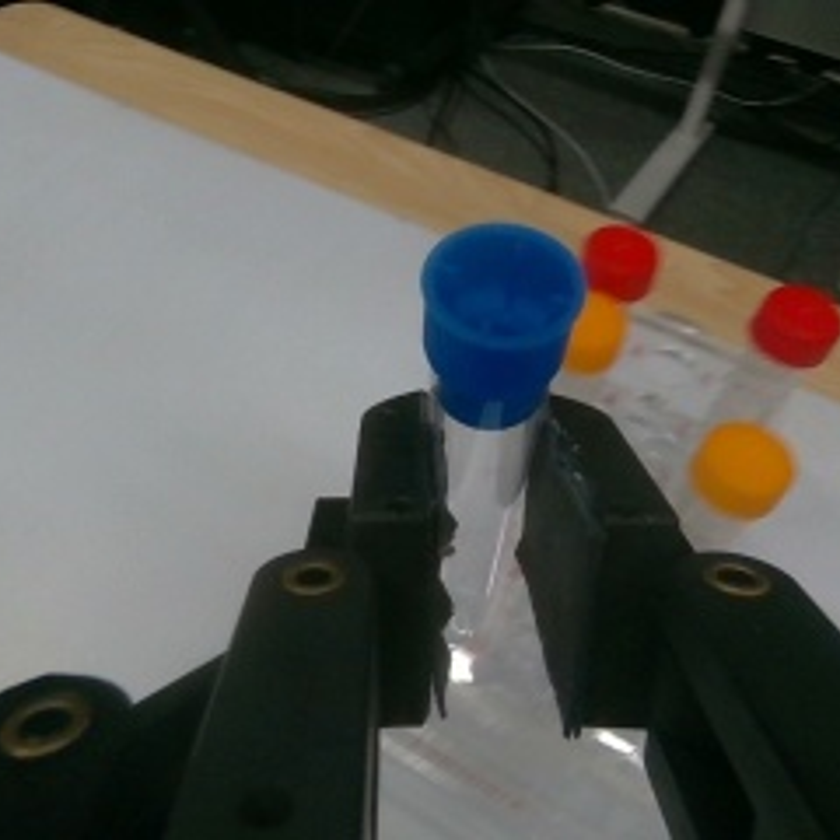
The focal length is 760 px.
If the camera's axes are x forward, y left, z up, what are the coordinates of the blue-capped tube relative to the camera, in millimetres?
(67, -9, 13)
